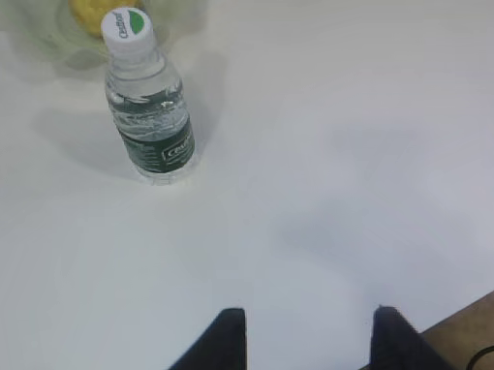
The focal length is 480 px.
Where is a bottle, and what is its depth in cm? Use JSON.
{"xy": [143, 82], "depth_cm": 34.0}
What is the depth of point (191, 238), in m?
0.442
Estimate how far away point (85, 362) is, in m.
0.394
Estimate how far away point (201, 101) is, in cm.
50.0
